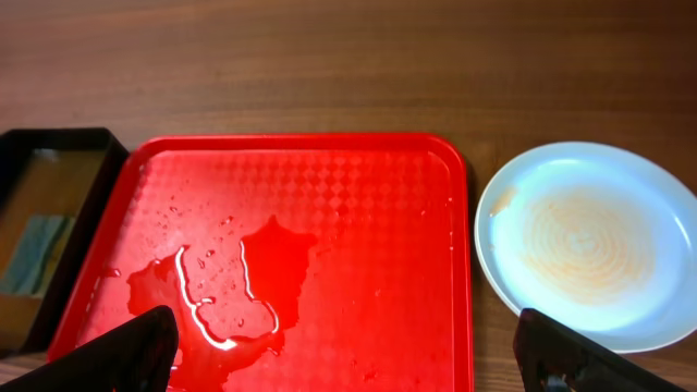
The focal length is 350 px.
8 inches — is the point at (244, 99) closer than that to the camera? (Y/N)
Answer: N.
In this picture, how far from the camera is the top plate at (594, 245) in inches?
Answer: 12.7 inches.
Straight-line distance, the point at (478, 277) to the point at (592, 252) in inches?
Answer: 4.2 inches.
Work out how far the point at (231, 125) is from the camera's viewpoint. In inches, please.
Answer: 18.4 inches.
